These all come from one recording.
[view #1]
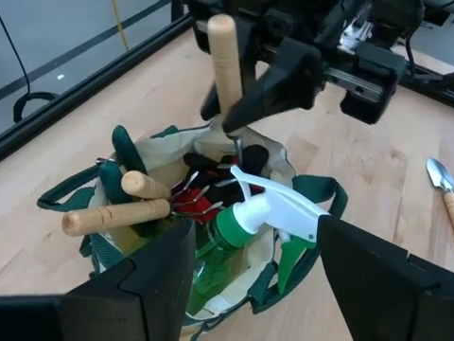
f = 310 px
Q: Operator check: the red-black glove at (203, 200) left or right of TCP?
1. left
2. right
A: 1. left
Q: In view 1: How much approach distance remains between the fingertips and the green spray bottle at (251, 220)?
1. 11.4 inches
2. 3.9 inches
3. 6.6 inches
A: 2. 3.9 inches
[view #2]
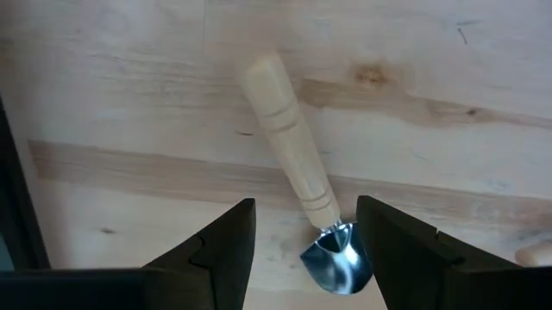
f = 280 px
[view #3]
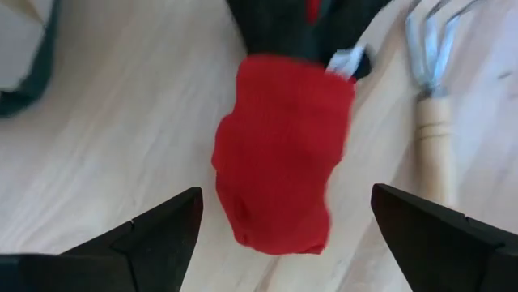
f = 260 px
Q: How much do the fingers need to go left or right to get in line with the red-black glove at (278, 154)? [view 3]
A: left 0.1 inches
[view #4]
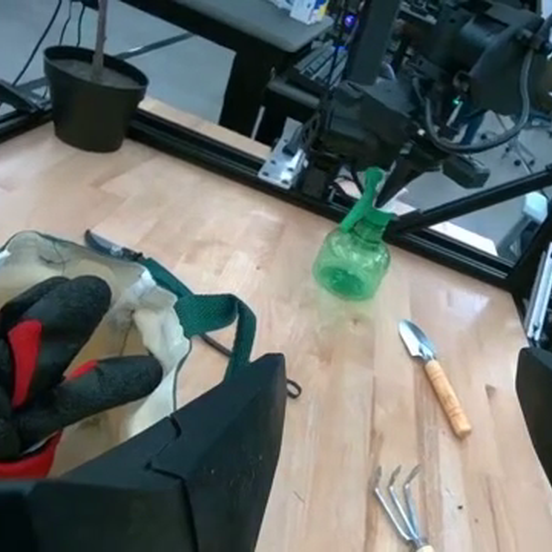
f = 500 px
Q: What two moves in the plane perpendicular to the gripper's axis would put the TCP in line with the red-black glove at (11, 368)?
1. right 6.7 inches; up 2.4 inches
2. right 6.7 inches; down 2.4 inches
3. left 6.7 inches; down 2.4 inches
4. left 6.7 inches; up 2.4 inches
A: 3. left 6.7 inches; down 2.4 inches
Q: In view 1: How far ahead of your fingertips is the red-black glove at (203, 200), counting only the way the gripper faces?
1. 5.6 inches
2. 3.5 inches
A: 1. 5.6 inches
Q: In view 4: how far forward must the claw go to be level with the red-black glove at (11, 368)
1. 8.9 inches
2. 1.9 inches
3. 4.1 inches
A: 3. 4.1 inches
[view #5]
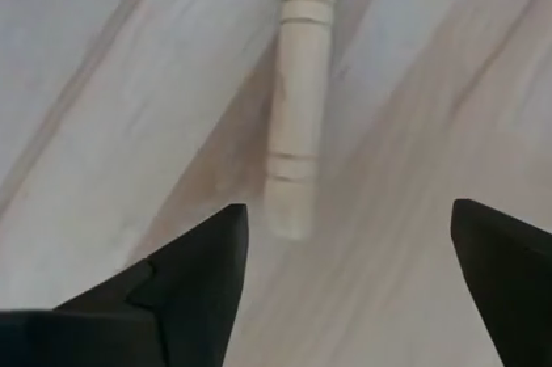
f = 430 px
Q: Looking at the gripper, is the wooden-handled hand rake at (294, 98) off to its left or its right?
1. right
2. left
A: 2. left
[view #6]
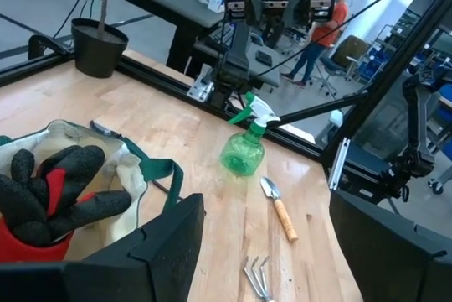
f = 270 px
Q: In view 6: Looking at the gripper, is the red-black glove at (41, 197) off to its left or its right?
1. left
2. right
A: 1. left
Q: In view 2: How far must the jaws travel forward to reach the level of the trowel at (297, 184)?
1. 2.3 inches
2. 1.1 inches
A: 2. 1.1 inches
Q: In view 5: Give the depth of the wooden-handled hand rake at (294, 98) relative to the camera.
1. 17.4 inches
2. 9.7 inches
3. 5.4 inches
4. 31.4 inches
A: 3. 5.4 inches
